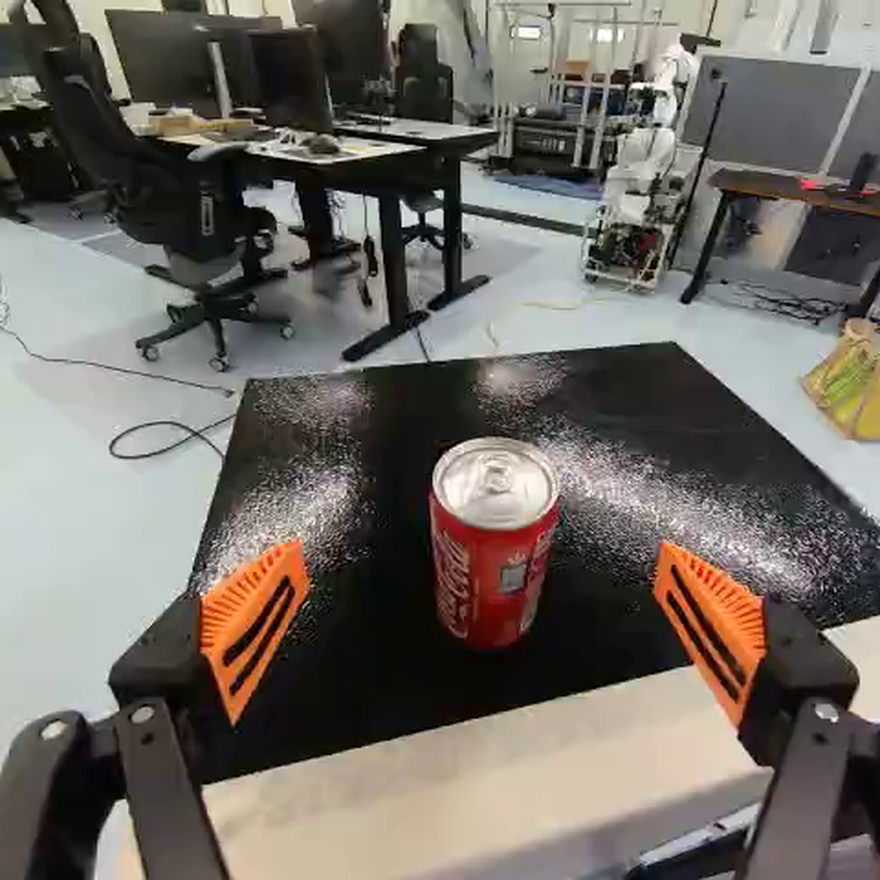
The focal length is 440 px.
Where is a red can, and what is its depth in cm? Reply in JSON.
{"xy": [494, 484], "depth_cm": 19.9}
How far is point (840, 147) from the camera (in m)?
2.331
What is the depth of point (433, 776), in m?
0.191
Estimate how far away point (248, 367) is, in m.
1.889
